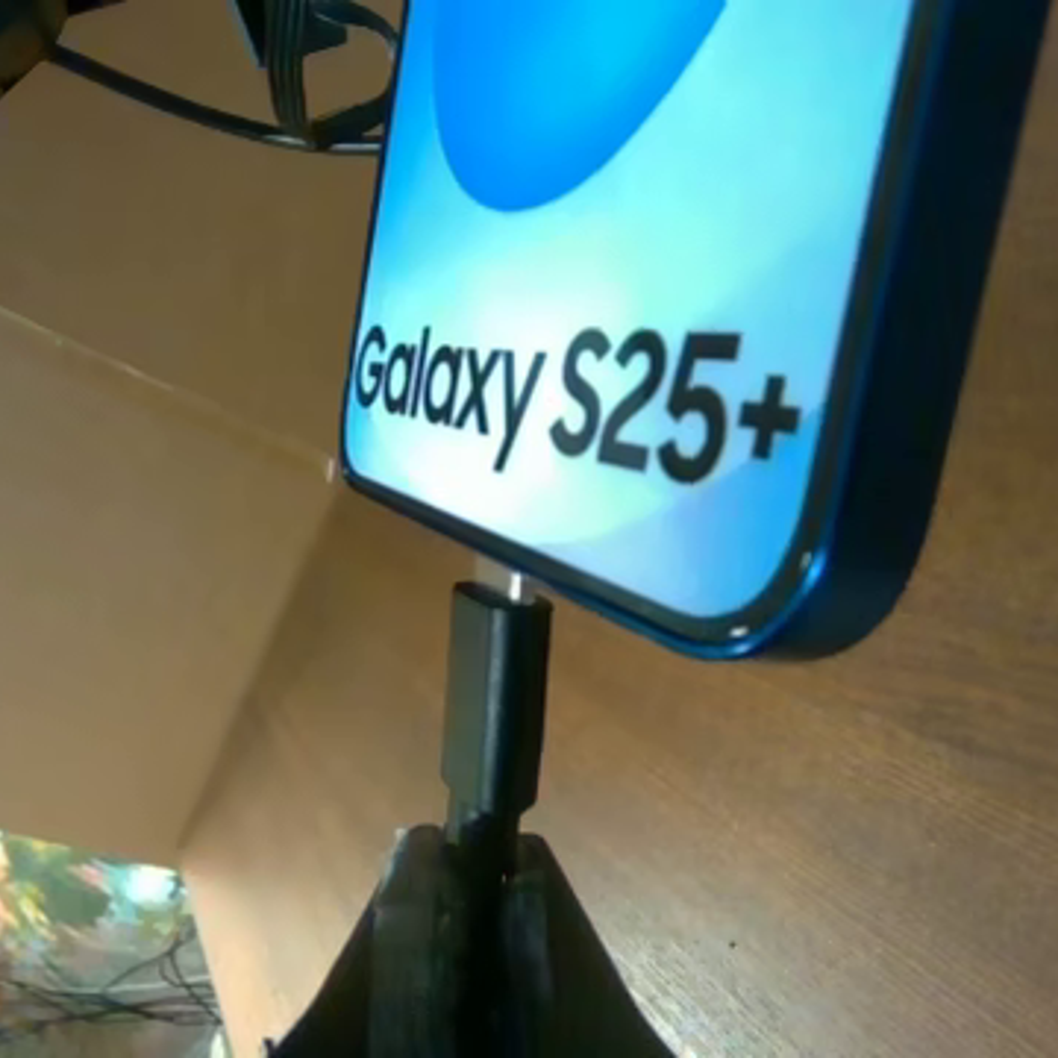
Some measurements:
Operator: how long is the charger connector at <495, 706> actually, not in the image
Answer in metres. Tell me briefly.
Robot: Somewhere around 0.025 m.
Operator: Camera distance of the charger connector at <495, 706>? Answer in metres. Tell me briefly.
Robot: Looks like 0.089 m.
